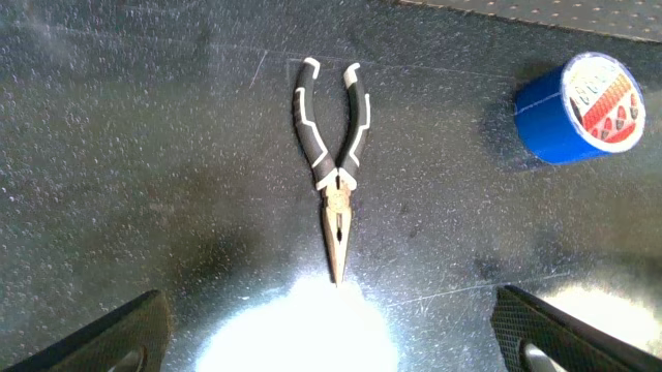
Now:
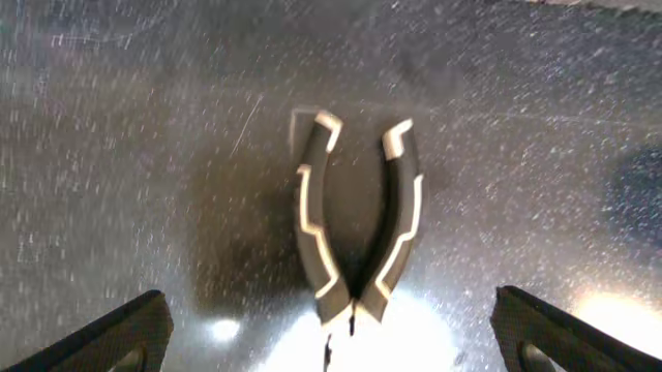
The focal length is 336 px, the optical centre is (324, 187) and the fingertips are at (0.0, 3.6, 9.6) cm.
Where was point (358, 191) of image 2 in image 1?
[331, 108]
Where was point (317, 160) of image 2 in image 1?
[307, 84]
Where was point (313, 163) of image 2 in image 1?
[305, 86]
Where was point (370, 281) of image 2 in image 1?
[346, 154]
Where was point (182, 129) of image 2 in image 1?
[217, 70]
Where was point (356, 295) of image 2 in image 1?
[338, 165]
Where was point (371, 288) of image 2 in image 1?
[347, 157]
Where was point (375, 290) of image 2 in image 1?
[350, 158]
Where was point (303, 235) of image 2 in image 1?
[303, 125]
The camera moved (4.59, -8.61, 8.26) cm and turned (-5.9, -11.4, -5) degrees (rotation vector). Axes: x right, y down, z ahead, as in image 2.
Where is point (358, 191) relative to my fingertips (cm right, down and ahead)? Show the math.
Match in image 1: (331, 108)
Lens distortion: small
Corrected for the turn = (331, 108) rotated by (5.9, 11.4, 5) degrees = (409, 72)
Disparity in y = 72 − 191 = -119 px
Pixels from centre = 72 − 187 = -115 px
Depth = (focal length × move down − pixels from centre × move ahead) ÷ disparity = (336 × (-8.61) − (-115) × 8.26) ÷ (-119) = (-2892.96 − (-949.9)) ÷ (-119) = -1943.06 ÷ (-119) = 16.3 cm
Right of the camera = (x − centre x) × depth ÷ focal length = (358 − 324) × 16.3 ÷ 336 = 1.6 cm
Down from the camera = (y − centre y) × depth ÷ focal length = (191 − 187) × 16.3 ÷ 336 = 0.2 cm
Offset = (right, down, depth) − fingertips = (1.6, 0.2, 16.3) − (0.0, 3.6, 9.6) = (1.6, -3.4, 6.7) cm
Would closing now pinch that exact spot? no
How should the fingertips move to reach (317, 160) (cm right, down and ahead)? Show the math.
Match in image 1: (307, 84)
Lens distortion: small
Corrected for the turn = (307, 84) rotated by (5.9, 11.4, 5) degrees = (386, 45)
Disparity in y = 45 − 160 = -115 px
Pixels from centre = 45 − 187 = -142 px
Depth = (focal length × move down − pixels from centre × move ahead) ÷ disparity = (336 × (-8.61) − (-142) × 8.26) ÷ (-115) = (-2892.96 − (-1172.92)) ÷ (-115) = -1720.04 ÷ (-115) = 15.0 cm
Right of the camera = (x − centre x) × depth ÷ focal length = (317 − 324) × 15.0 ÷ 336 = -0.3 cm
Down from the camera = (y − centre y) × depth ÷ focal length = (160 − 187) × 15.0 ÷ 336 = -1.2 cm
Offset = (right, down, depth) − fingertips = (-0.3, -1.2, 15.0) − (0.0, 3.6, 9.6) = (-0.3, -4.8, 5.4) cm
Would closing now pinch that exact spot? no
